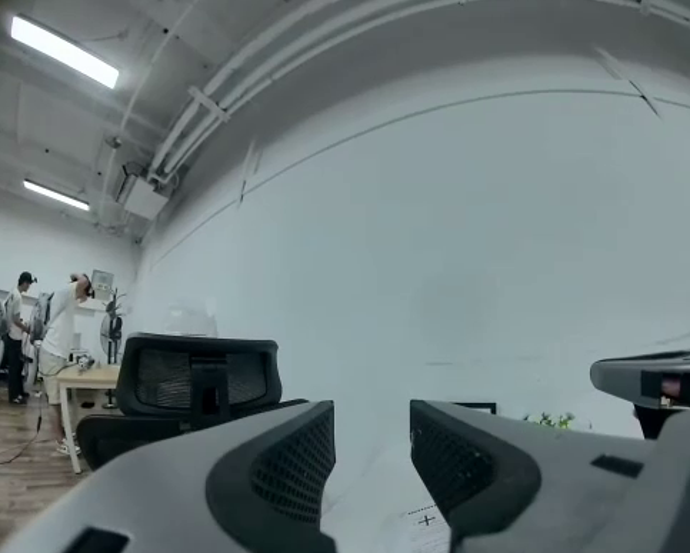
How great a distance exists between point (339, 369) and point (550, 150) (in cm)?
116.1

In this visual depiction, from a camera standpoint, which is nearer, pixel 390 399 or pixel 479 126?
pixel 390 399

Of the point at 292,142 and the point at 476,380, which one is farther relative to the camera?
the point at 292,142

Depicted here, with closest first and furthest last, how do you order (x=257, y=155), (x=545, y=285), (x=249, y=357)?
1. (x=249, y=357)
2. (x=545, y=285)
3. (x=257, y=155)

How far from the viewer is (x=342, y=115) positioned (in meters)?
1.23

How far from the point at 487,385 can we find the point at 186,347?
0.72 m

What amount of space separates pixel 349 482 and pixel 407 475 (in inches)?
11.46

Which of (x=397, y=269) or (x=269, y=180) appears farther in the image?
(x=269, y=180)

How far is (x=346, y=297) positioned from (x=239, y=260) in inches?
34.50

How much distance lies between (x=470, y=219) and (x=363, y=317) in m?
0.51

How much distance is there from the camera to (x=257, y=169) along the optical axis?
1576 mm

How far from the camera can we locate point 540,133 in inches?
22.36

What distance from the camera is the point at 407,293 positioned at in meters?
0.70

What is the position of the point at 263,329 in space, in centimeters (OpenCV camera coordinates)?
(-41.3, 25.9, 104.9)

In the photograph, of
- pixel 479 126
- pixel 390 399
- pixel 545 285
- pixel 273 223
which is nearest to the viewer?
pixel 545 285

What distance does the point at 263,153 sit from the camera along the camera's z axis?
1.61 meters

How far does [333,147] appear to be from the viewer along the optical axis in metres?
1.15

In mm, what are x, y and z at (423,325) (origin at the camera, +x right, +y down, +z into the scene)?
(249, 154, 643)

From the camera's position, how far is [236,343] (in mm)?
368

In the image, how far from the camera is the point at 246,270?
1.27 meters

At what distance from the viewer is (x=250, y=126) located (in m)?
1.99

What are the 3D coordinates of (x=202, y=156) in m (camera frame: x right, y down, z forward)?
(-2.039, -1.705, 2.661)

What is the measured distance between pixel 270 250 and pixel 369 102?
41.81 inches
